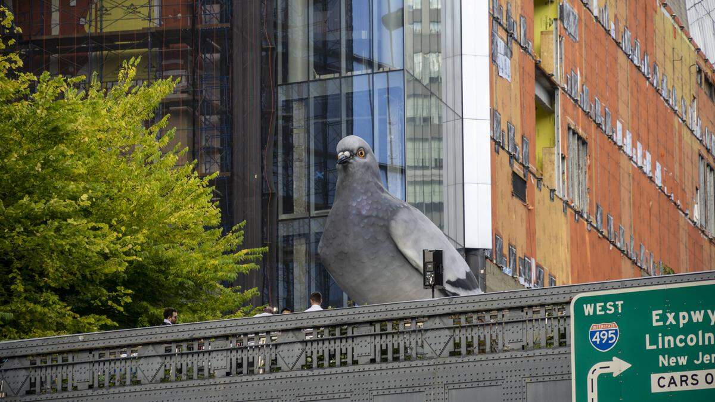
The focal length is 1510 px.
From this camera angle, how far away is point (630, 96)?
79.6 metres

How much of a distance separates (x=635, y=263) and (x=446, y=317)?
56.5m

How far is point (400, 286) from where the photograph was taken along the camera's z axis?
88.0 feet

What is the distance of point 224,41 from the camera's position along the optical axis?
59.9m

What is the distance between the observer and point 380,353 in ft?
81.5

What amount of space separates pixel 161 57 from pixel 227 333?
35.9 meters

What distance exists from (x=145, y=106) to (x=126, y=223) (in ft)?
20.9

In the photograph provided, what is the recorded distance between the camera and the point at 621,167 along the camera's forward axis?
7731cm

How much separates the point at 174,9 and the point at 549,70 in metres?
16.9

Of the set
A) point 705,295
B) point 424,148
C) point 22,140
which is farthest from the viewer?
point 424,148

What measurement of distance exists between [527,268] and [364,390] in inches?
1454

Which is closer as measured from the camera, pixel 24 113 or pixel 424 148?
pixel 24 113

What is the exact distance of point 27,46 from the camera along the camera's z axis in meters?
61.1

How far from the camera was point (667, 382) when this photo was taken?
59.4 feet

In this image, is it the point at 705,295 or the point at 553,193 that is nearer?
the point at 705,295

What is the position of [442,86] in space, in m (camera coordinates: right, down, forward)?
(3.18, -4.30, 56.44)

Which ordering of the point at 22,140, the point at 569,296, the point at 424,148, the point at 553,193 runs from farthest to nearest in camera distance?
the point at 553,193 → the point at 424,148 → the point at 22,140 → the point at 569,296

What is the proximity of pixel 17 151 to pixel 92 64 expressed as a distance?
29.8m

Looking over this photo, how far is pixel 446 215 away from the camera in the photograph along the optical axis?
55.0 meters

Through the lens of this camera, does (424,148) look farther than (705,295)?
Yes

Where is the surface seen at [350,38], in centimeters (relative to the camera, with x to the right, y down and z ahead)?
(-28, -607, 5625)

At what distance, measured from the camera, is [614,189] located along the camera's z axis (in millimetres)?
75688

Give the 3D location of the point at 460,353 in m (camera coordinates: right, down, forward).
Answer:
(1.65, 2.44, 24.14)
